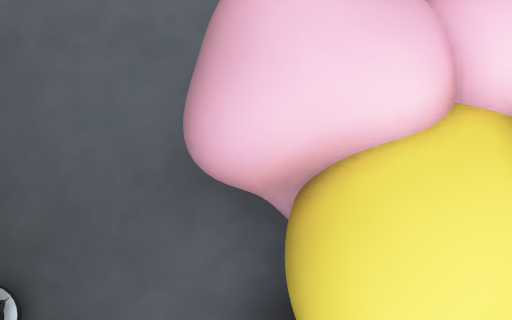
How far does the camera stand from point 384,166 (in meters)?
0.395

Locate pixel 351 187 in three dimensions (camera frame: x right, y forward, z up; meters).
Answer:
(0.080, 0.395, -0.023)

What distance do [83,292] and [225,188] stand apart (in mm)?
254

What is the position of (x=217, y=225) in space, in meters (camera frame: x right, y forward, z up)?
(-0.059, 0.726, -0.101)

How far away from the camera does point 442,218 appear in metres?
0.354

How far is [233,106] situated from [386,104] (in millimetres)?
132

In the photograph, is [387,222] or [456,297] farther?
[387,222]

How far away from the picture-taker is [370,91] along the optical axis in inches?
15.80

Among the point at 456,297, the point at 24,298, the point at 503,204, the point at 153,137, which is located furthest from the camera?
the point at 153,137

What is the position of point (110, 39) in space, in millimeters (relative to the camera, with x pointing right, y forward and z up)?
(-242, 786, 201)

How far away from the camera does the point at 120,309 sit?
2.178ft

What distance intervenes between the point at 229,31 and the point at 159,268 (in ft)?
1.262

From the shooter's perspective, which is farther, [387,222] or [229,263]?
[229,263]

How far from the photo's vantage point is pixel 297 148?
16.37 inches

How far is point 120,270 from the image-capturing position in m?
0.679

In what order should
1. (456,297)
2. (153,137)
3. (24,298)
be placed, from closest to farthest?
(456,297) → (24,298) → (153,137)

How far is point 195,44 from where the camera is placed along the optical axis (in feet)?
2.668

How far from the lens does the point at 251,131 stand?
16.19 inches

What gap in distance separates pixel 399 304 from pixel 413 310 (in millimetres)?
10

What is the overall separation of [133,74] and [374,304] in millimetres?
572

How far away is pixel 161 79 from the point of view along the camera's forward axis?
0.781m

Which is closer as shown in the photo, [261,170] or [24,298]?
[261,170]

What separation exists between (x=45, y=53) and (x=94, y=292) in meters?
0.385
